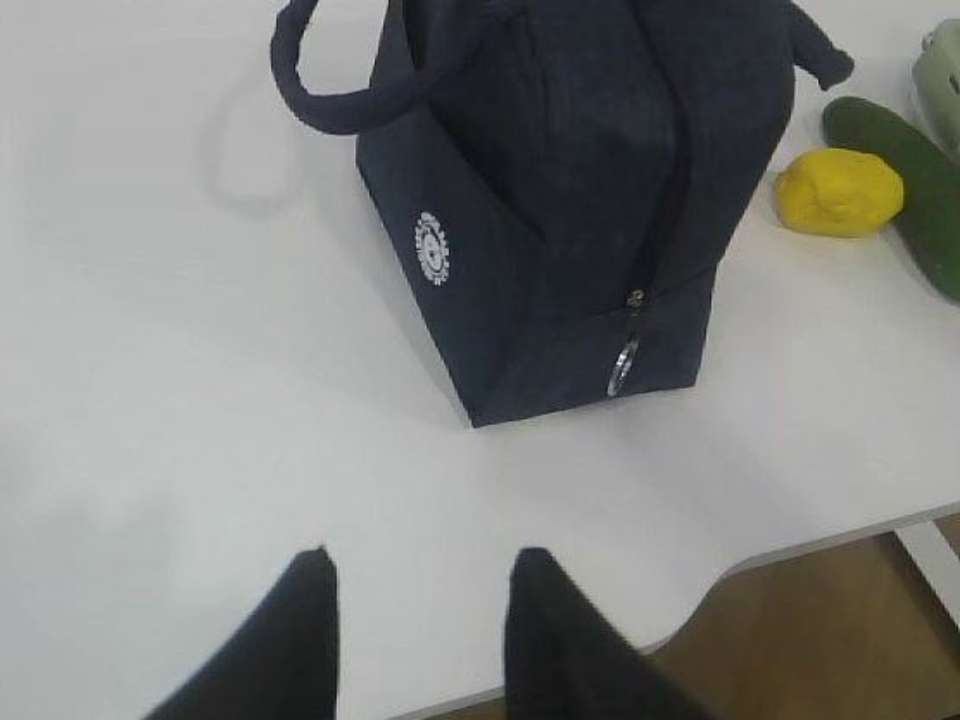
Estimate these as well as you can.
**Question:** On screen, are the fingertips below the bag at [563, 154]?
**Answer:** Yes.

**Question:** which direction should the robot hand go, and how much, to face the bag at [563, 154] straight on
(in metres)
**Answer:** Translate 0.054 meters right and 0.040 meters up.

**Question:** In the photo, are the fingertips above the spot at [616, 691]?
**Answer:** Yes.

